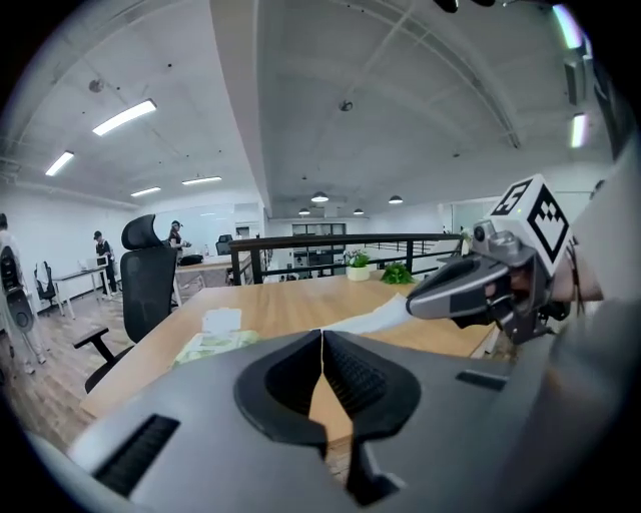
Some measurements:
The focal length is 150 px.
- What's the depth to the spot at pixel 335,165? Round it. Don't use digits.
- Fourteen feet.
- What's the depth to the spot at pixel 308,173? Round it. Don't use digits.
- Fifteen feet.
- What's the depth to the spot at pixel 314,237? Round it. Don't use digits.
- Three feet.
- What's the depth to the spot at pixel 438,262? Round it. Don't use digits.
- Four feet.
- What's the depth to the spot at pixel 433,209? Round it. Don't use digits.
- Sixteen feet.
